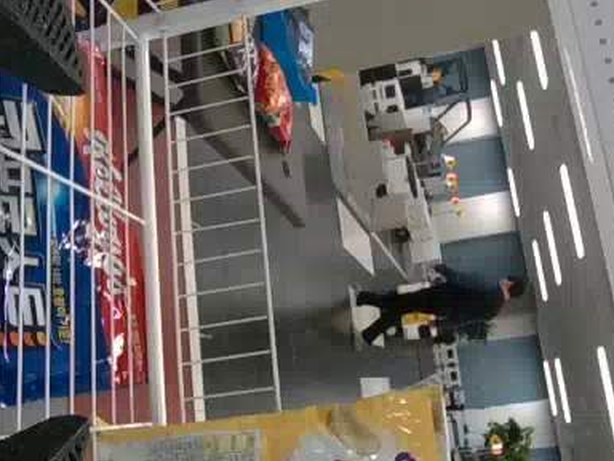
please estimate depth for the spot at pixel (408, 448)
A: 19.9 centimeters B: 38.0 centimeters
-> B
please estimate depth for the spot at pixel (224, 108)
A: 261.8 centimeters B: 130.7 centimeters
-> B
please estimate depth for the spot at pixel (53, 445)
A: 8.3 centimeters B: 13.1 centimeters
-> B
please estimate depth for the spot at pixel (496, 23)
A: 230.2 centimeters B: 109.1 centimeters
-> A
